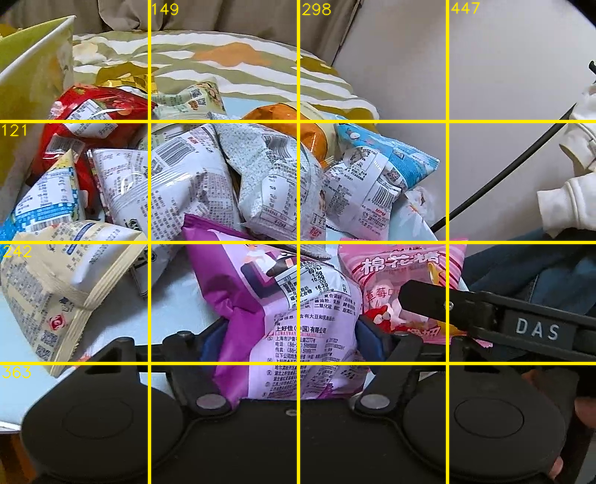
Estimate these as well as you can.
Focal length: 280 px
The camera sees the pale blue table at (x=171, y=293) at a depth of 7.3 inches.
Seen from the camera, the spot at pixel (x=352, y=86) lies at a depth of 44.9 inches.
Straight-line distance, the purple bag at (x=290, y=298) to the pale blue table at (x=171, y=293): 4.2 inches.
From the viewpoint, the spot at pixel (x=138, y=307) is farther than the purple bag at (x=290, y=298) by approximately 1.9 inches.
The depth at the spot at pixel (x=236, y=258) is 5.1 inches.
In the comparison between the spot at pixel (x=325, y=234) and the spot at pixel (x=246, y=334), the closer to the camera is the spot at pixel (x=246, y=334).
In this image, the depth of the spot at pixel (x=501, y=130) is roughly 21.8 inches.
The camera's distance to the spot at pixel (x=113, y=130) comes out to 6.7 inches.
